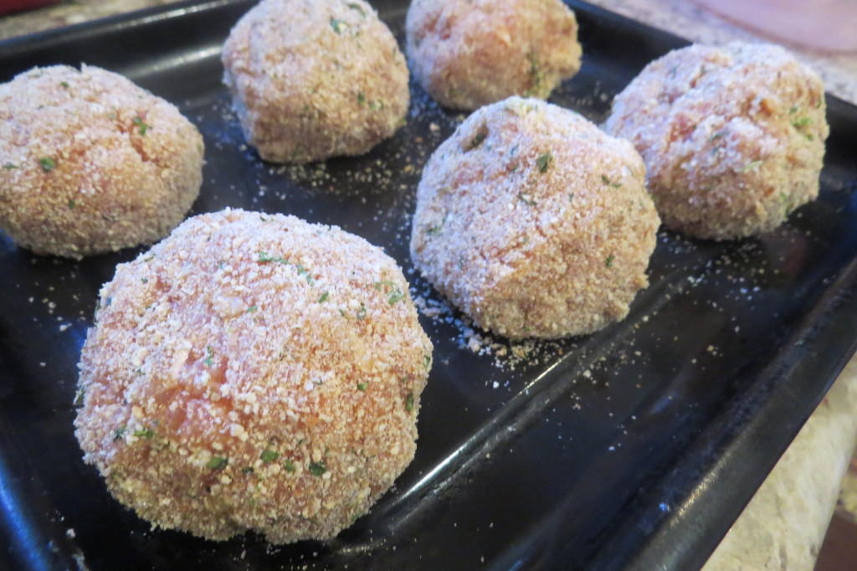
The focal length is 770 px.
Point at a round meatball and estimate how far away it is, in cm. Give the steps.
Pixel: (252, 378)
Opposite edges: (77, 426), (422, 331)
Apparent span = √((422 − 77)² + (426 − 331)²) = 358 px
Actual span ≈ 6.8 cm
Depth = focal length × actual span ÷ apparent span = 770 × 6.8 ÷ 358 = 14.6 cm
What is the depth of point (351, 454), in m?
0.147
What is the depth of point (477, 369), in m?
0.189
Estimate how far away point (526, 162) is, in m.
0.187
